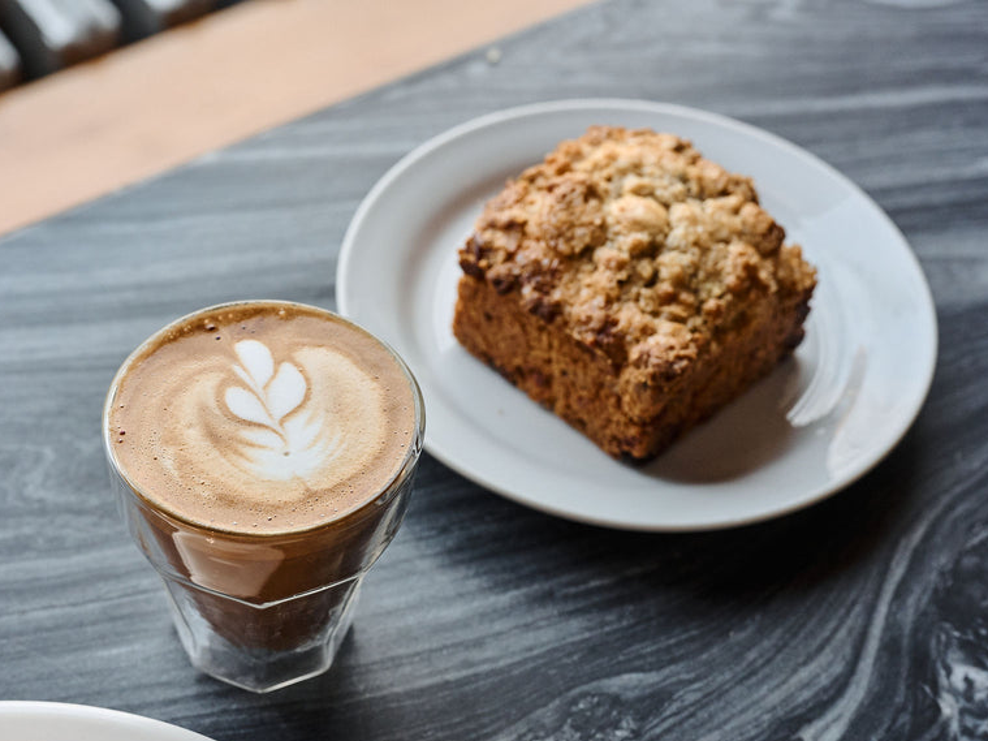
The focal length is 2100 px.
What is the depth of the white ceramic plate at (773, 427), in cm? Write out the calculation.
Endpoints: (336, 311), (936, 311)
Real size ≈ 18.5 cm
Apparent size = 936 - 336 = 600 px
Depth = focal length × real size / apparent size = 2100 × 18.5 / 600 = 64.8 cm
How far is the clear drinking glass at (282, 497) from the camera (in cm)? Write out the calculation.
Endpoints: (262, 301), (262, 693)
Real size ≈ 10.2 cm
Apparent size = 693 - 301 = 392 px
Depth = focal length × real size / apparent size = 2100 × 10.2 / 392 = 54.6 cm
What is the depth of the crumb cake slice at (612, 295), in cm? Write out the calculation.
Endpoints: (502, 187), (760, 379)
Real size ≈ 9.6 cm
Apparent size = √((760 - 502)² + (379 - 187)²) = 322 px
Depth = focal length × real size / apparent size = 2100 × 9.6 / 322 = 62.6 cm
